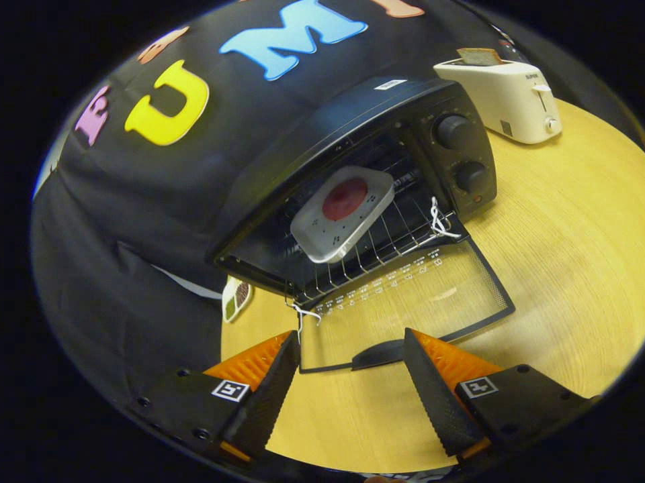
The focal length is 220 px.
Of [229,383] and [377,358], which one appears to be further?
[377,358]

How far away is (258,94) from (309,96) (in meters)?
0.148

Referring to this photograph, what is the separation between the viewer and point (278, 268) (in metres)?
0.309

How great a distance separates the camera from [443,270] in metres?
0.224

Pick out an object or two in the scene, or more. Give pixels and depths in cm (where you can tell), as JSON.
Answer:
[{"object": "wire rack", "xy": [381, 247]}, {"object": "wooden table", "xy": [577, 235]}, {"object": "black toaster oven", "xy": [348, 135], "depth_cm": 14.4}, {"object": "white square plate", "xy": [342, 212], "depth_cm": 30.0}, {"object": "cream pop-up toaster", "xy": [505, 93]}, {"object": "small white dish", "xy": [236, 298], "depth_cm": 53.3}]

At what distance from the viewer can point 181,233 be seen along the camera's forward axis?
2.390 feet

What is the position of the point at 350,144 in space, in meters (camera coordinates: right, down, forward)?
(0.019, -0.085, 0.149)

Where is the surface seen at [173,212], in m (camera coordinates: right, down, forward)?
(-0.570, -0.125, 0.660)

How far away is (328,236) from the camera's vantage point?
0.956ft

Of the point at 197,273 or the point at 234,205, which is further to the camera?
the point at 197,273

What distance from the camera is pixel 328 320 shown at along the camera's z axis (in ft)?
0.986

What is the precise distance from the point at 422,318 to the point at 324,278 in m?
0.148

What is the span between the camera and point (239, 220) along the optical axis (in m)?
0.203

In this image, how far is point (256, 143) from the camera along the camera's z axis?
22.02 inches

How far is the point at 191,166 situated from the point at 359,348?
0.719 m

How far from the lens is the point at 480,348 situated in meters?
0.139

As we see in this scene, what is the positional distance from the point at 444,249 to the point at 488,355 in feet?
0.523

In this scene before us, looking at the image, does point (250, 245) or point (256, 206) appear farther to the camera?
point (250, 245)
